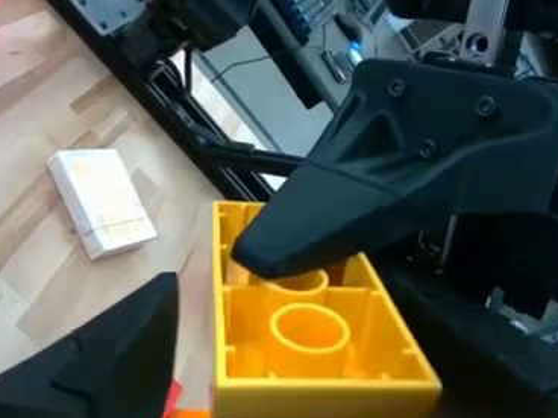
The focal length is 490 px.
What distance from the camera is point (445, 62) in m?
0.13

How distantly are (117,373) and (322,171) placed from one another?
0.07 metres

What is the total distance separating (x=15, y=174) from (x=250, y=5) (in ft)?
0.89

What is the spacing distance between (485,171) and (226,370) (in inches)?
3.01

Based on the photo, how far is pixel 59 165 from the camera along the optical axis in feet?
1.25

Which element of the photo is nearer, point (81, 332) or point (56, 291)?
point (81, 332)

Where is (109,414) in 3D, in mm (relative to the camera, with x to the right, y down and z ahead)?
(-23, 28, 64)

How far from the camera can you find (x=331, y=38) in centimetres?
111.4

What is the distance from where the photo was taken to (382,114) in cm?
13.9

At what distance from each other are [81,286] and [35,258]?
0.134 feet

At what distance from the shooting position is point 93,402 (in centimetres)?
5.9

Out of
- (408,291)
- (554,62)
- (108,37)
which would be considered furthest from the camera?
(108,37)

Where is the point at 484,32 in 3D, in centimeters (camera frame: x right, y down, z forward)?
(5.4, -4.6, 13.2)

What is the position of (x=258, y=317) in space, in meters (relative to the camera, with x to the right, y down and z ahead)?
(-0.004, 0.020, 0.093)

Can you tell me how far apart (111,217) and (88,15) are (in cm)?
24.2

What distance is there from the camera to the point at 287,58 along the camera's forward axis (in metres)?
0.98

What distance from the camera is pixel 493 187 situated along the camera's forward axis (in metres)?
0.12

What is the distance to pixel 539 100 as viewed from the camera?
11.6cm

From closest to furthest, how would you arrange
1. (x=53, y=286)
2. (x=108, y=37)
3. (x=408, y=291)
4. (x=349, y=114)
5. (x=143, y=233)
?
(x=408, y=291) → (x=349, y=114) → (x=53, y=286) → (x=143, y=233) → (x=108, y=37)

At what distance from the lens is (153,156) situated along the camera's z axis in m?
0.51

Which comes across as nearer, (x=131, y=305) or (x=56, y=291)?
(x=131, y=305)

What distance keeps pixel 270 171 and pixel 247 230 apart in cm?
47.0

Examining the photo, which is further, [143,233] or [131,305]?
[143,233]
